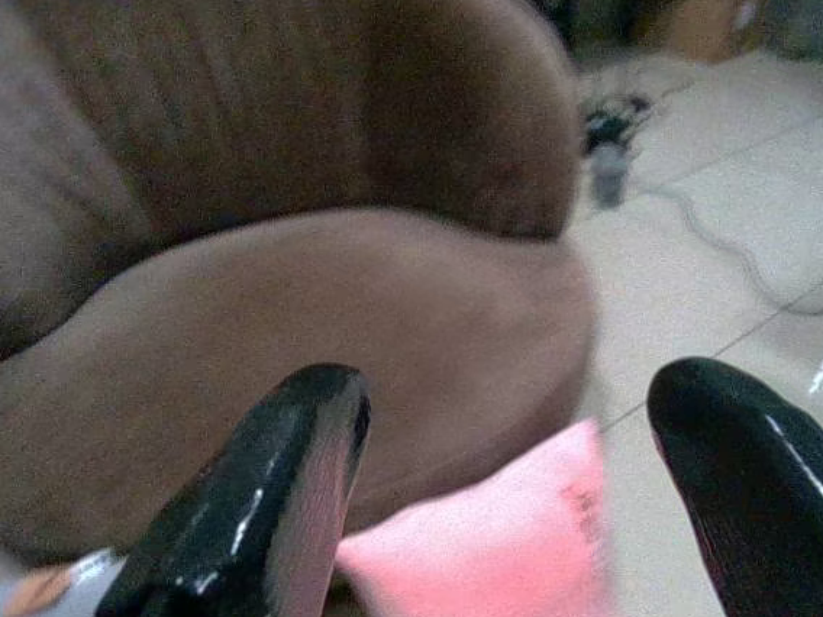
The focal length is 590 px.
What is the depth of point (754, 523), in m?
0.074
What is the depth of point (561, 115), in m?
0.758
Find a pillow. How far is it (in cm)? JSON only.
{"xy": [484, 588], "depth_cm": 53.2}
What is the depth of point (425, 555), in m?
0.533
